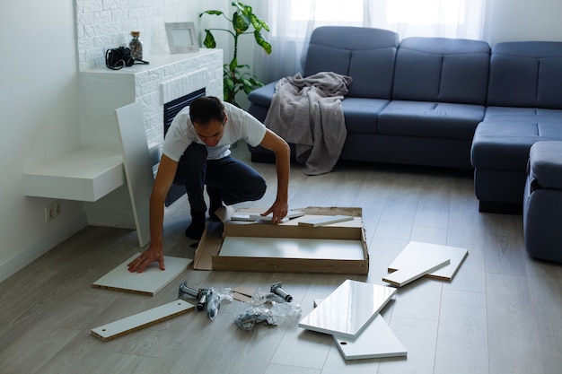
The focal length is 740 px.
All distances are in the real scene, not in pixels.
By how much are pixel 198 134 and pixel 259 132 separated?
38cm

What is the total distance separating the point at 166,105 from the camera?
14.0 ft

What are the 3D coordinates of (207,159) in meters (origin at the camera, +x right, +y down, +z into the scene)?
(-0.40, -0.15, 3.99)

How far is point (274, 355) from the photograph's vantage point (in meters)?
2.72

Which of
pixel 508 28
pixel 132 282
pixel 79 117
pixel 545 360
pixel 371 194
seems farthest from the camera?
pixel 508 28

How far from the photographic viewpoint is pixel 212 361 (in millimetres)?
2676

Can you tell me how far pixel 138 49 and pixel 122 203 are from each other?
89 cm

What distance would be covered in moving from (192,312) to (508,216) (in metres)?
2.12

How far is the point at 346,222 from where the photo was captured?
12.3 feet

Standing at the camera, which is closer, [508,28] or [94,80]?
[94,80]

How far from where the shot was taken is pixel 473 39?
567 centimetres

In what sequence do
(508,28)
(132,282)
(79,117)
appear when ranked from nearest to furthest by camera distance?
(132,282) < (79,117) < (508,28)

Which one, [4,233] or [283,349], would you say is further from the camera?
[4,233]

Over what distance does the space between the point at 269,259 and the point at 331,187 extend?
1502 millimetres

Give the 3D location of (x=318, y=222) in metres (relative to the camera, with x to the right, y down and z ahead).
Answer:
(0.19, 0.18, 3.71)

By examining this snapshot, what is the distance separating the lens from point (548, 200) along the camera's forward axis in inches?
140

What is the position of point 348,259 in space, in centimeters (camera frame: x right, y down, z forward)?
(32, 34, 343)

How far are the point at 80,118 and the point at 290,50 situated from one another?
8.47 feet

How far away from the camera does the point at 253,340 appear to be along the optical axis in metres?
2.84

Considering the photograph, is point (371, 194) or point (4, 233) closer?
point (4, 233)

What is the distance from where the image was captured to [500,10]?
18.6 feet

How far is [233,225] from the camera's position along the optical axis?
373cm

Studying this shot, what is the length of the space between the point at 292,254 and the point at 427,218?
1097 mm
